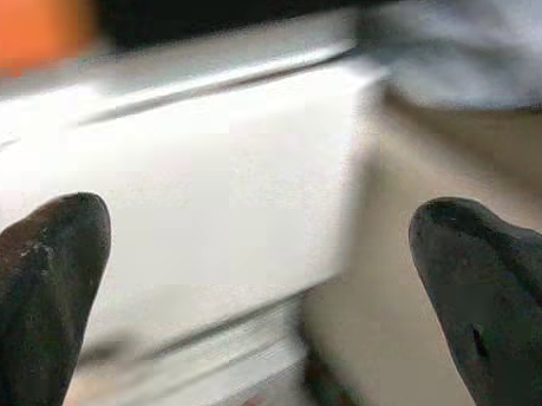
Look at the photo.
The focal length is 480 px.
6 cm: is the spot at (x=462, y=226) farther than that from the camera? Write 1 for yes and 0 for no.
1
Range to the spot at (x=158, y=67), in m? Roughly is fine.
0.20 m.
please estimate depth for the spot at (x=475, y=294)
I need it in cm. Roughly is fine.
8 cm.
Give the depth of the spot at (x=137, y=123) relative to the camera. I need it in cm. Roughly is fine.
I'd estimate 21 cm.
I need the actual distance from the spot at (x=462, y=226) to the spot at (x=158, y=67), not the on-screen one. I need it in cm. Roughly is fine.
Straight line: 16 cm.
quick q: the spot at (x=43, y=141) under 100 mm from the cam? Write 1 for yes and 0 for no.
0
